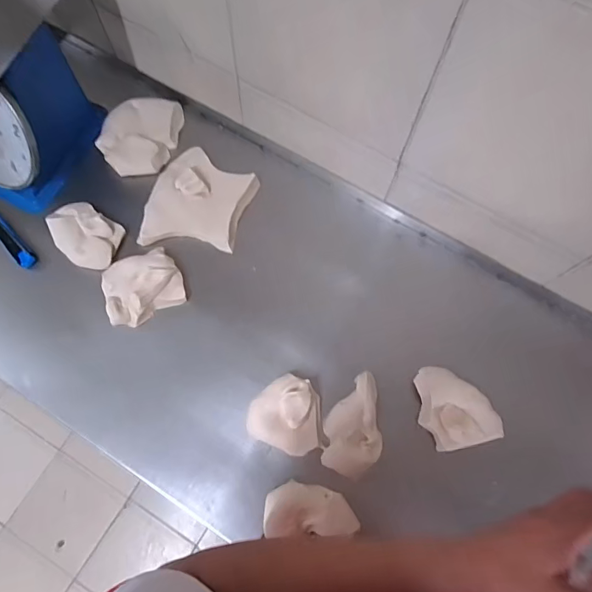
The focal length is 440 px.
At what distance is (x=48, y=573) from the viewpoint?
1.266 m

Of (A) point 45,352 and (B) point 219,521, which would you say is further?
(A) point 45,352

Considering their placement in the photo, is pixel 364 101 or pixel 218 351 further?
pixel 218 351

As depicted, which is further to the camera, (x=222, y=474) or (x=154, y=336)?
(x=154, y=336)

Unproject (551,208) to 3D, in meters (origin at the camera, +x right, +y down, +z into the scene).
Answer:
(0.334, -0.109, 0.614)

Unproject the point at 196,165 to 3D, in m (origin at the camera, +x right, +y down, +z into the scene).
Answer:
(-0.185, -0.232, 0.824)

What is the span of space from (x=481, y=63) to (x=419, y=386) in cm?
43.3

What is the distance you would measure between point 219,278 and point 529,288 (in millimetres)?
524

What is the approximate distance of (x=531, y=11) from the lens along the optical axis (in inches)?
17.66

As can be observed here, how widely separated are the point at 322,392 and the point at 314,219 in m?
0.311

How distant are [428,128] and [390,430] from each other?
1.502 ft

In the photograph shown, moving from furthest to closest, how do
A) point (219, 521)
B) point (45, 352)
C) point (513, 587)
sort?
point (45, 352), point (219, 521), point (513, 587)

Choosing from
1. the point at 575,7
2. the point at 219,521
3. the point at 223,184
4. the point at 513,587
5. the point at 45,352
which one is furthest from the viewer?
the point at 223,184

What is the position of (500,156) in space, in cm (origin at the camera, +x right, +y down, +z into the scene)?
(25.7, -17.1, 59.5)

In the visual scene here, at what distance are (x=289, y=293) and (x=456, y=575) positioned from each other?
1.719ft

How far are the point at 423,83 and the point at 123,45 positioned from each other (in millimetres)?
586

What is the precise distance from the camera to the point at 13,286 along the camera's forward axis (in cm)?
74.9

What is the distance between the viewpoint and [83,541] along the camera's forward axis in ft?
4.317

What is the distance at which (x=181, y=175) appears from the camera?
80.6 centimetres

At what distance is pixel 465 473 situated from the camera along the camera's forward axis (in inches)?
27.35

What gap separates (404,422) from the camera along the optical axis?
73.1 centimetres

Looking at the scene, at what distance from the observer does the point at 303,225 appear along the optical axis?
808 millimetres

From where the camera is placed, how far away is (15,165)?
76.2cm
